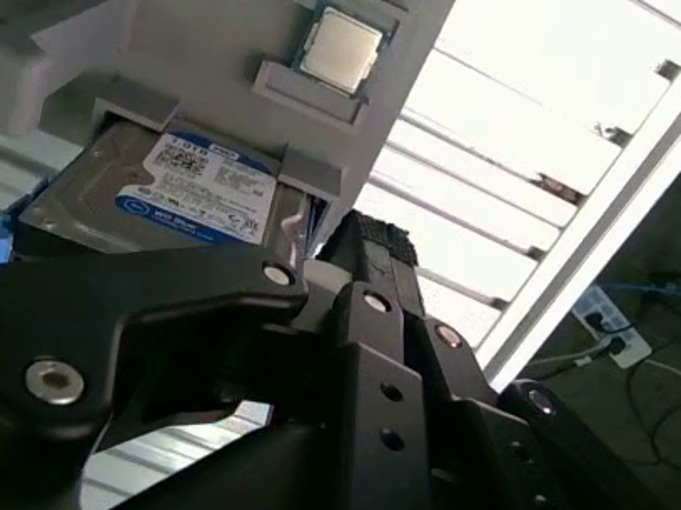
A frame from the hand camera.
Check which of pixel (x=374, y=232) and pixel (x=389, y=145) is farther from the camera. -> Pixel (x=389, y=145)
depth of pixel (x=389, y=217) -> 38.9 cm
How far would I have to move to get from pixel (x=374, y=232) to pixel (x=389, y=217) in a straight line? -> 22.3 cm
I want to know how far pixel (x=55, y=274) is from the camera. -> 8.9 cm
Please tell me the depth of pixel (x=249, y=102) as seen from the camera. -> 34.9 cm
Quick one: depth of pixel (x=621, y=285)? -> 132.7 cm
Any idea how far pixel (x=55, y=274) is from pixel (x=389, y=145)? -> 29.3 cm
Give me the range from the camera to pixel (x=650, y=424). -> 153.0 cm
